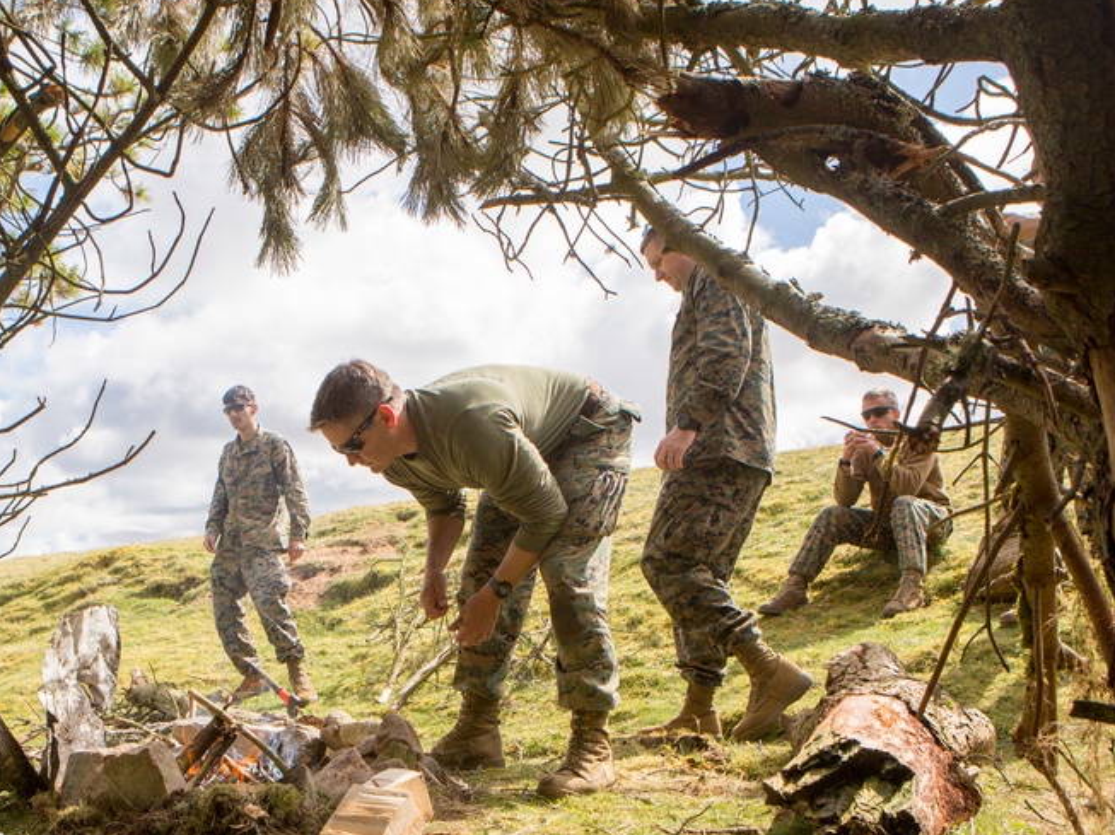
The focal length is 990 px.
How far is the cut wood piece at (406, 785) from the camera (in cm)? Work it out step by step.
Edge pixels: (369, 778), (432, 817)
True size ≈ 28.1 cm
Apparent size = √((432 − 369)² + (817 − 778)²) = 74 px
Depth = focal length × true size / apparent size = 990 × 28.1 / 74 = 375.9 cm
